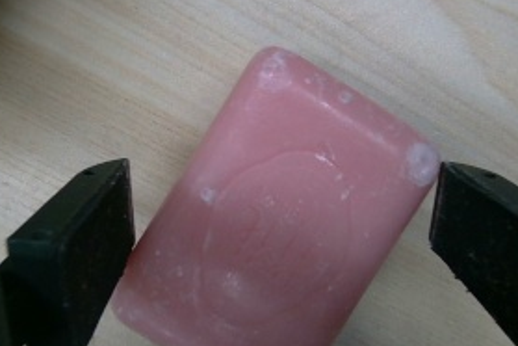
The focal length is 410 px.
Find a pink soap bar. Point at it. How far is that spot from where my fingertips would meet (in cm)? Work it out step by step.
Where the fingertips would meet: at (278, 181), depth ≈ 11.2 cm
Pink soap bar: at (281, 220), depth ≈ 9.2 cm
Ahead = object depth - fingertip depth = 9.2 - 11.2 = -2.0 cm
Right of the fingertips ≈ -0.1 cm
Down from the fingertips ≈ 0.8 cm
Total distance = √(ahead² + right² + down²) = √((-2.0)² + (-0.1)² + 0.8²) = 2.2 cm
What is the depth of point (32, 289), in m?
0.061
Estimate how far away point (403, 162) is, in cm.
9.3
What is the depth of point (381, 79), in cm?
12.1
